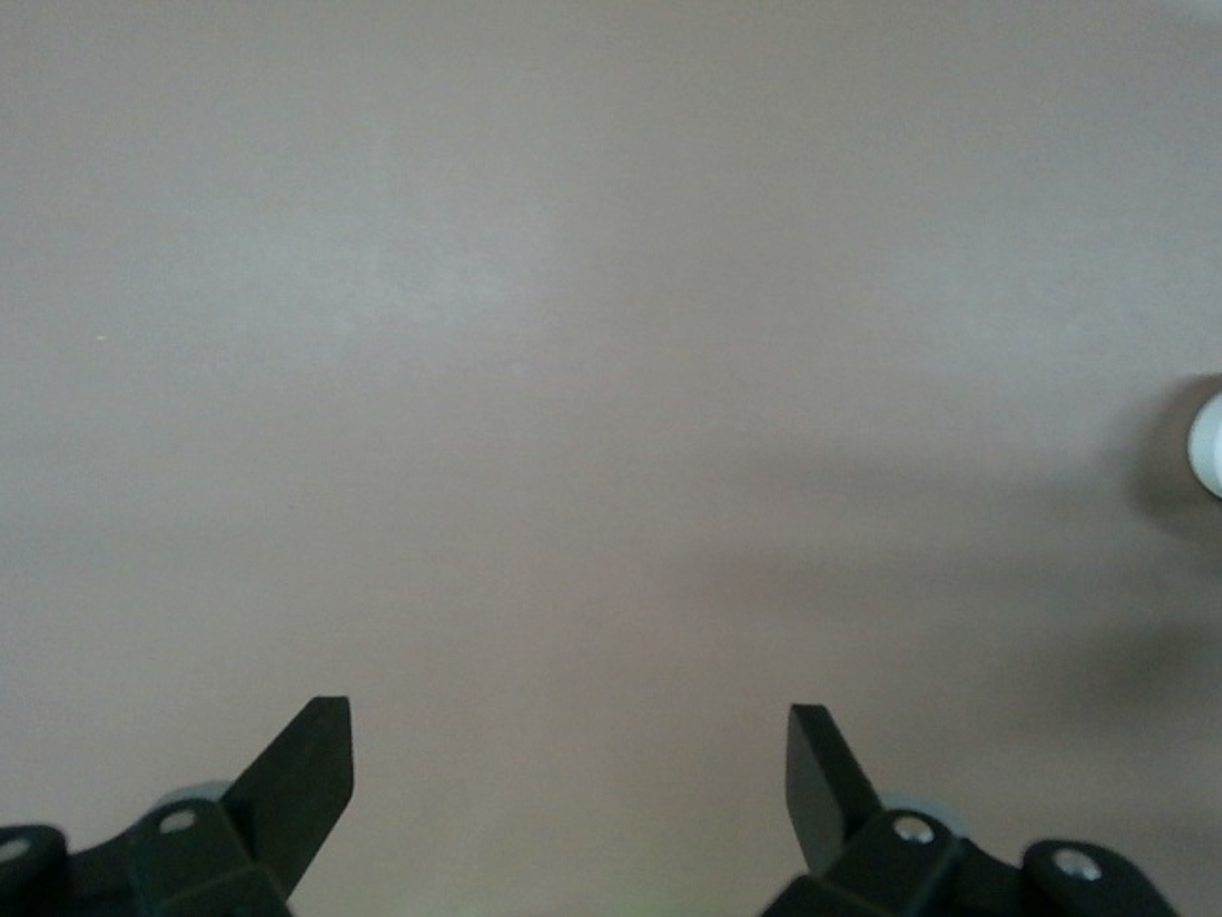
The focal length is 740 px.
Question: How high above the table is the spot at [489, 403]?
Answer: 0 millimetres

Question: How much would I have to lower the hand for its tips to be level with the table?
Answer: 445 millimetres

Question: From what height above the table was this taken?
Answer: 599 millimetres

